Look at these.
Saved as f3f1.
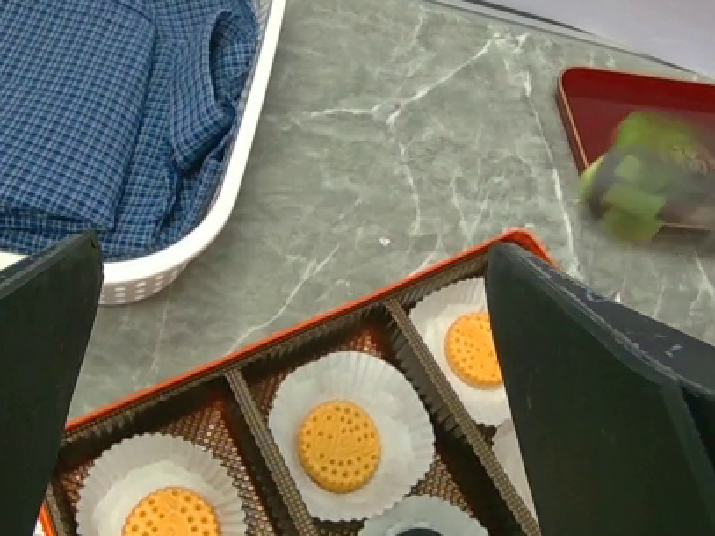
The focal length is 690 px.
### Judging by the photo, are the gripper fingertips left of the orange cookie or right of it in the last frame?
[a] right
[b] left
[a]

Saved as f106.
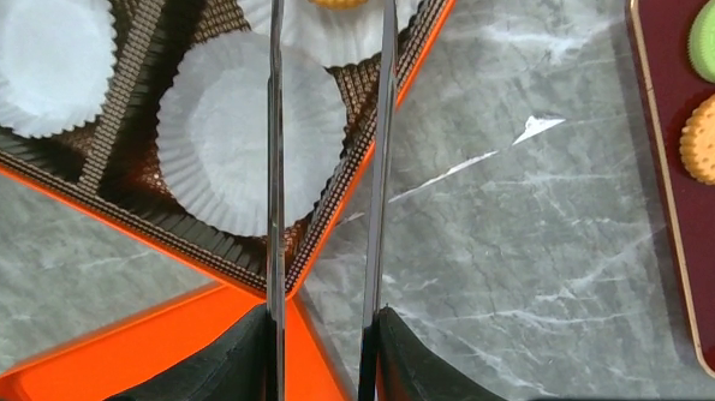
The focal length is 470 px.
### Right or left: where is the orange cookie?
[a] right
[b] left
[a]

